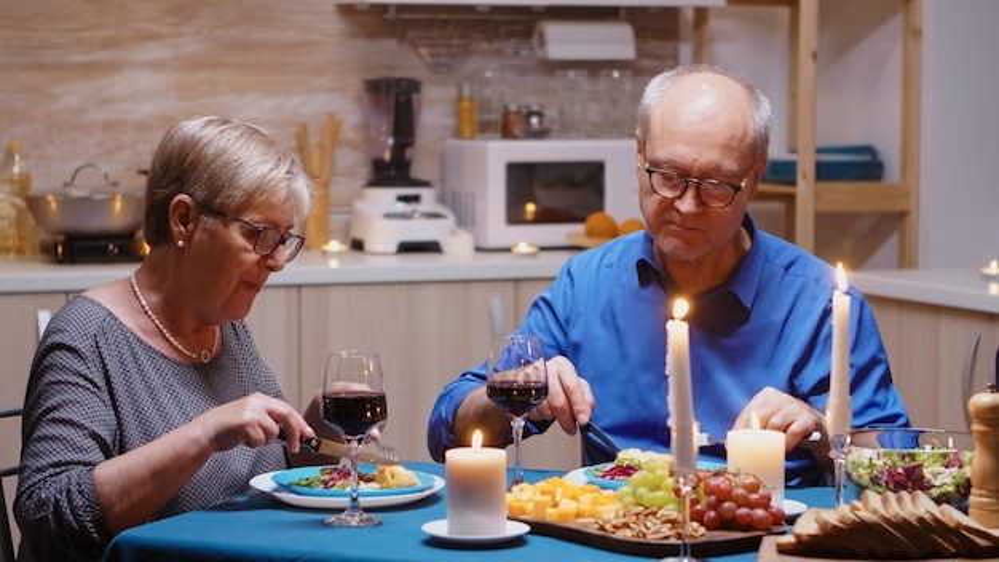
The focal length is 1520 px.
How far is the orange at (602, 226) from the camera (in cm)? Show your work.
Opposite edges: (583, 224), (617, 225)
Real size ≈ 9.6 cm
Apparent size = √((617 − 583)² + (225 − 224)²) = 34 px
Depth = focal length × real size / apparent size = 1520 × 9.6 / 34 = 429.2 cm
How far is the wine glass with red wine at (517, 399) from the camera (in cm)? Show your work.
Opposite edges: (516, 334), (516, 485)
Real size ≈ 19.3 cm
Apparent size = 485 − 334 = 151 px
Depth = focal length × real size / apparent size = 1520 × 19.3 / 151 = 194.3 cm
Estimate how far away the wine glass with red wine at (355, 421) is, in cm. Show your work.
Opposite edges: (354, 351), (354, 526)
Real size ≈ 21.5 cm
Apparent size = 526 − 351 = 175 px
Depth = focal length × real size / apparent size = 1520 × 21.5 / 175 = 186.7 cm
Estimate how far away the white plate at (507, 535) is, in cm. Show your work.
Opposite edges: (422, 531), (529, 532)
Real size ≈ 12.1 cm
Apparent size = √((529 − 422)² + (532 − 531)²) = 107 px
Depth = focal length × real size / apparent size = 1520 × 12.1 / 107 = 171.9 cm
